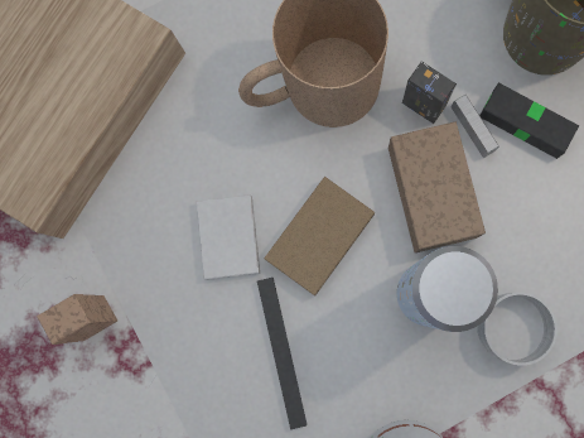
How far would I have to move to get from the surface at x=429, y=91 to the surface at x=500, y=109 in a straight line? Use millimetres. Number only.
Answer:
71
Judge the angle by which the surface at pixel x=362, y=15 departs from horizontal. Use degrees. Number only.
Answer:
90
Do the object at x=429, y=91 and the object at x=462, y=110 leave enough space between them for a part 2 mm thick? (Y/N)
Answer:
Y
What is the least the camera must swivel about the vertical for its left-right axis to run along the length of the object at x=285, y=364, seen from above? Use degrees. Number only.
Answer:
77
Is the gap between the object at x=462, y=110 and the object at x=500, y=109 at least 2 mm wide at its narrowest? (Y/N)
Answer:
Y
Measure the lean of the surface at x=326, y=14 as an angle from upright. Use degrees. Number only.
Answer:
1
